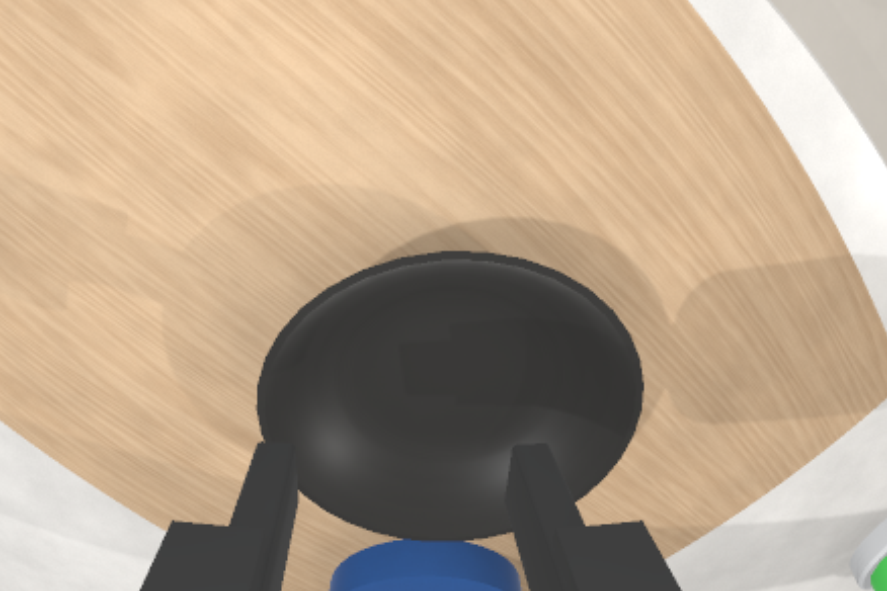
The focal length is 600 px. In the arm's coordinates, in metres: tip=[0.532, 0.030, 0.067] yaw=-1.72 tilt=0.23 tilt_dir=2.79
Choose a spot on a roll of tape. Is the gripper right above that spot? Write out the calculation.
Roll of tape: at (424, 573)
Where the gripper would land: (407, 343)
Offset right in the image ≈ 0.014 m
Offset up in the image ≈ -0.127 m
Image right, in the arm's axes = (cos(yaw), sin(yaw)) = (cos(-1.72), sin(-1.72)) = (-0.149, -0.989)
Image up, in the arm's axes = (-sin(yaw), cos(yaw)) = (0.989, -0.149)
Move = offset right * image right + offset up * image up = 0.014 * (-0.149, -0.989) + (-0.127) * (0.989, -0.149) = (-0.128, 0.005) m
Target = tip + move = (0.532, 0.030) + (-0.128, 0.005) = (0.404, 0.035) m
Length of the move = sqrt((-0.128)^2 + 0.005^2) = 0.128 m
Lined up (within 0.02 m)? 0.128 >= 0.02, so no
